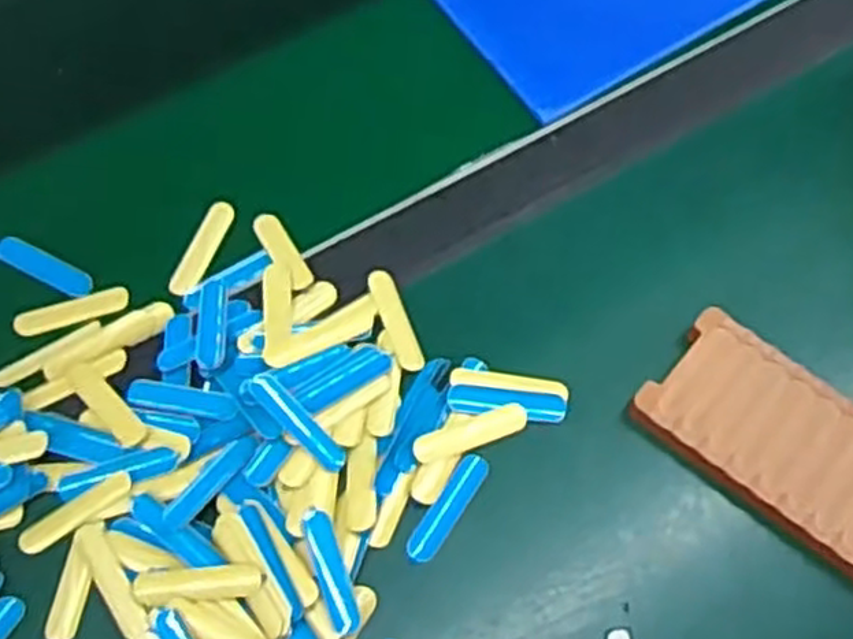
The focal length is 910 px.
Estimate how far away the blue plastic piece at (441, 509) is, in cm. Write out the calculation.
Endpoints: (481, 457), (412, 562)
True span ~ 6.4 cm
Span in pixels = sqrt((481 - 412)**2 + (562 - 457)**2) = 126 px
Distance from the camera = focal length * true span / span in pixels = 910 * 6.4 / 126 = 46.2 cm
